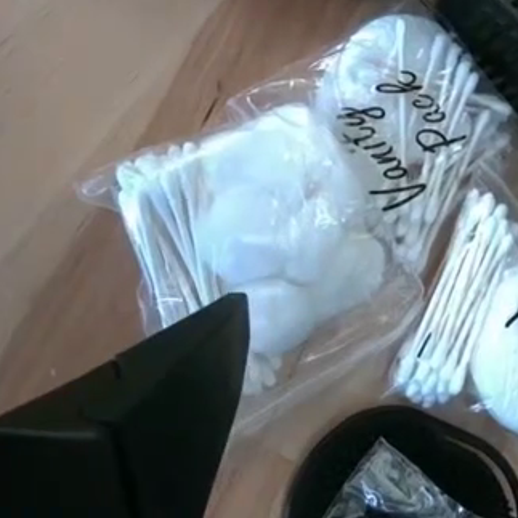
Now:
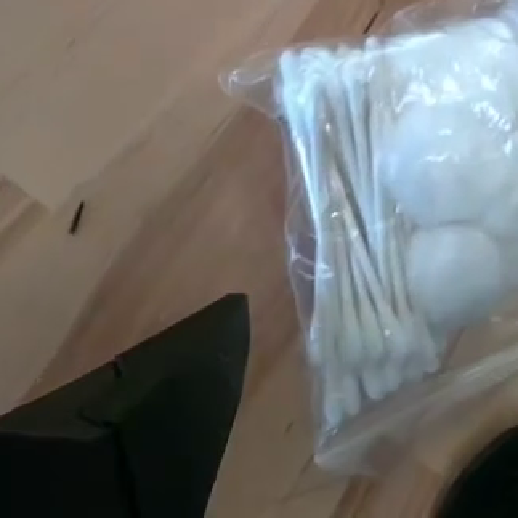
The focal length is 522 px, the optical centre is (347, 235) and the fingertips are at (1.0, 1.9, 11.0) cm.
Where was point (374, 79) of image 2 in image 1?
[189, 179]
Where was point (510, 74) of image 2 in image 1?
[301, 155]
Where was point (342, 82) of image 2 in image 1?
[161, 187]
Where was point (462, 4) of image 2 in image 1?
[280, 85]
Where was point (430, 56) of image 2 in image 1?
[231, 154]
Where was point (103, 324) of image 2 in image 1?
[6, 388]
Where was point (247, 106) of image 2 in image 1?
[101, 207]
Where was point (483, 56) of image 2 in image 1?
[276, 146]
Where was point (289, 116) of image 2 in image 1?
[126, 217]
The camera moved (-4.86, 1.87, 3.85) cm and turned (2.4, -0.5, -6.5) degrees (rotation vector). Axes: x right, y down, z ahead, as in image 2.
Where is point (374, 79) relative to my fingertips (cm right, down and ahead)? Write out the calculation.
Match in image 1: (189, 179)
Lens distortion: small
Without the rotation = (189, 179) rotated by (-2.4, 0.5, 6.5) degrees = (201, 184)
Shift in x = 201 - 374 = -173 px
Pixels from centre = 201 - 347 = -146 px
Depth = (focal length * move right - pixels from centre * move ahead) / shift = (522 * (-4.86) - (-146) * 3.85) / (-173) = (-2536.92 - (-562.1)) / (-173) = -1974.82 / (-173) = 11.4 cm
Right of the camera = (x - centre x) * depth / focal length = (374 - 347) * 11.4 / 522 = 0.6 cm
Down from the camera = (y - centre y) * depth / focal length = (79 - 235) * 11.4 / 522 = -3.4 cm
Offset = (right, down, depth) - fingertips = (0.6, -3.4, 11.4) - (1.0, 1.9, 11.0) = (-0.4, -5.3, 0.4) cm
Between the fingers? no
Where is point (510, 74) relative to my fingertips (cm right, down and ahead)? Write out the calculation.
Match in image 1: (301, 155)
Lens distortion: small
Without the rotation = (301, 155) rotated by (-2.4, 0.5, 6.5) degrees = (314, 173)
Shift in x = 314 - 510 = -196 px
Pixels from centre = 314 - 347 = -33 px
Depth = (focal length * move right - pixels from centre * move ahead) / shift = (522 * (-4.86) - (-33) * 3.85) / (-196) = (-2536.92 - (-127.05)) / (-196) = -2409.87 / (-196) = 12.3 cm
Right of the camera = (x - centre x) * depth / focal length = (510 - 347) * 12.3 / 522 = 3.8 cm
Down from the camera = (y - centre y) * depth / focal length = (74 - 235) * 12.3 / 522 = -3.8 cm
Offset = (right, down, depth) - fingertips = (3.8, -3.8, 12.3) - (1.0, 1.9, 11.0) = (2.8, -5.7, 1.3) cm
Between the fingers? no
